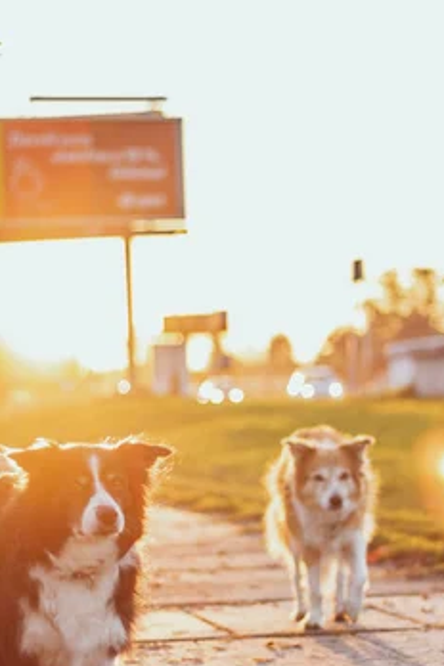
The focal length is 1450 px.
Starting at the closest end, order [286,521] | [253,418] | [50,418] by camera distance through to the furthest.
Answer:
[286,521], [253,418], [50,418]

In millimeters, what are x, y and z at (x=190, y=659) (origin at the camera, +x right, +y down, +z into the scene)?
(-161, 1662, 7326)

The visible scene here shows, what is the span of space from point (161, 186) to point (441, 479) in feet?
61.7

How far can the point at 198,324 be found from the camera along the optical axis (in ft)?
176

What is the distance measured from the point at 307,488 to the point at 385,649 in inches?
80.3

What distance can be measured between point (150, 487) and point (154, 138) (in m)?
30.4

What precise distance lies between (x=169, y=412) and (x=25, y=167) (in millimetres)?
7657

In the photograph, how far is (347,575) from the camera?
9309 millimetres

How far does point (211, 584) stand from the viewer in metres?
11.1

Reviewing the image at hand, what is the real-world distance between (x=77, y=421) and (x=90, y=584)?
120 feet

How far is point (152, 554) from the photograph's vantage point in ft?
43.9

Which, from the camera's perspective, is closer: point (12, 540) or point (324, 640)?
point (12, 540)

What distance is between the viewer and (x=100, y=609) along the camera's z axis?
5.08 m

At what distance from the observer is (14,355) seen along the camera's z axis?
7179 cm

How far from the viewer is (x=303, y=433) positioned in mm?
10620

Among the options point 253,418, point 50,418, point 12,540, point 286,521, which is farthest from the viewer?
point 50,418

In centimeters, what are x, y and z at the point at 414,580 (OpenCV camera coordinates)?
(152, 195, 1133)

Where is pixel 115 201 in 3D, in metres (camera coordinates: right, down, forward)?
(-2.58, -3.18, 35.35)

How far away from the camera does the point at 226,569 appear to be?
1214 cm

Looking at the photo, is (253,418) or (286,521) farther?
(253,418)

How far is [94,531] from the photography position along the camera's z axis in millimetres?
4871

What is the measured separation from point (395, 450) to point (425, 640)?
47.8 feet

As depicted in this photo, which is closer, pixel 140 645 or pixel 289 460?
pixel 140 645
